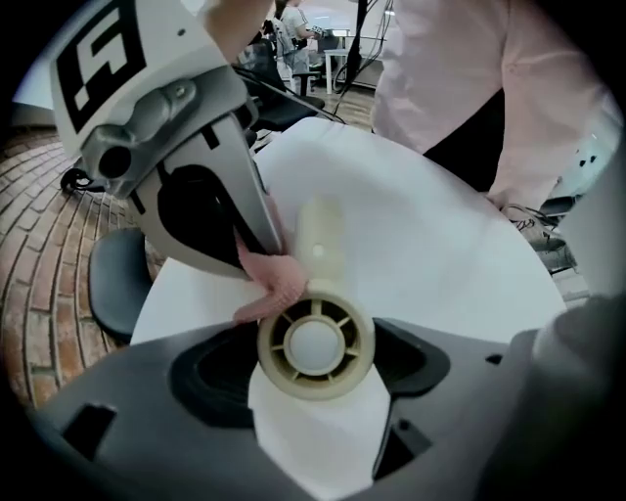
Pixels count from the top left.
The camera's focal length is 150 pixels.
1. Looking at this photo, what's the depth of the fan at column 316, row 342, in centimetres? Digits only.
8.7
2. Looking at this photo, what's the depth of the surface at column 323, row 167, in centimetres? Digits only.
16.9
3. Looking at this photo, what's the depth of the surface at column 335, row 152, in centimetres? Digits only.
17.8
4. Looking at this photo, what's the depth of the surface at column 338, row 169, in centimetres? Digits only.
16.7
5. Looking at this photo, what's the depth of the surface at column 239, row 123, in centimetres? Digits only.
6.4
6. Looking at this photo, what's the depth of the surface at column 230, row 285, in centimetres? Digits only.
13.0
